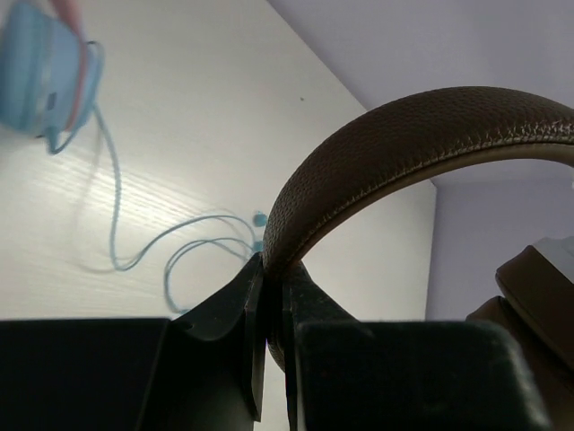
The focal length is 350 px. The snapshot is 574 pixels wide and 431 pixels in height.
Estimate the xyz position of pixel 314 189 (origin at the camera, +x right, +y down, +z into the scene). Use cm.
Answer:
(0.7, -1.0, 10.6)

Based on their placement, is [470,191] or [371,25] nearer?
[371,25]

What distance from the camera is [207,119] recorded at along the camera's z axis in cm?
40.5

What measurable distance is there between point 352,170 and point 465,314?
2.939 ft

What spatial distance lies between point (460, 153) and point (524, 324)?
0.372 feet

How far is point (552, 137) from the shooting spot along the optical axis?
0.293 feet

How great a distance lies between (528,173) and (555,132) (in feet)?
2.961

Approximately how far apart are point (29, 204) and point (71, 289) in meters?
0.077

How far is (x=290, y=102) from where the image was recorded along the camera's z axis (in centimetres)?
51.7

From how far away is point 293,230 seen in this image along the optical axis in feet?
0.350

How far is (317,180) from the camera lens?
0.353ft

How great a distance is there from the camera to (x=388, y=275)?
0.746m

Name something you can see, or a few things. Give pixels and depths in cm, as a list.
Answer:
- headband (395,135): 9.9 cm
- pink-and-blue headphones (40,67): 21.7 cm

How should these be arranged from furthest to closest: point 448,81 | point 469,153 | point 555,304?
point 448,81
point 555,304
point 469,153

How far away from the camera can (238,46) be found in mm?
443

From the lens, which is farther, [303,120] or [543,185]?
[543,185]

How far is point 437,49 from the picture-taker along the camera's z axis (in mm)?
525

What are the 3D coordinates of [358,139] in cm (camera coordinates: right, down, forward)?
(2.1, -2.5, 10.7)
